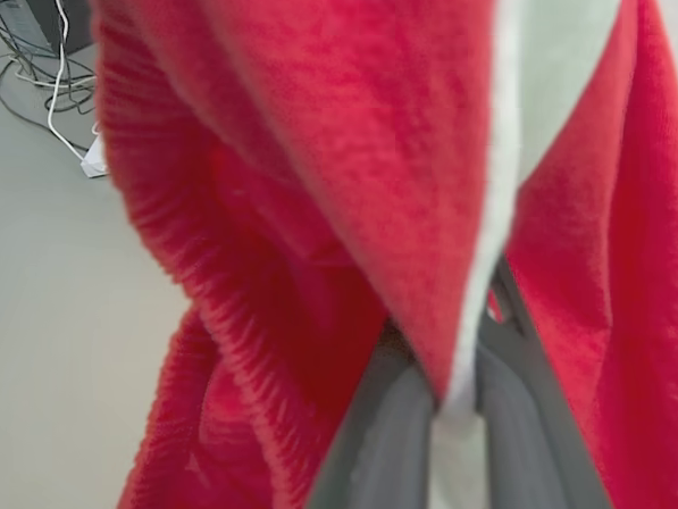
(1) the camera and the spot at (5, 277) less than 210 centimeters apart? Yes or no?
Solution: yes
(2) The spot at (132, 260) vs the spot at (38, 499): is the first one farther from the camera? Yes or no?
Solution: yes
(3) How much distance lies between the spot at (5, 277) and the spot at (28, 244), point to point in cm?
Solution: 8.2
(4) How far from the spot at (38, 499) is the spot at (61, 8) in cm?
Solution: 144.8
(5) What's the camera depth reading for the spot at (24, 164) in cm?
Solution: 132.4
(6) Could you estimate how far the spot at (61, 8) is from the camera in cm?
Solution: 168.9
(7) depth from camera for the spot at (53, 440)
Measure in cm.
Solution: 75.4
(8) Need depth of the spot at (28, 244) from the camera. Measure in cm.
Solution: 108.6
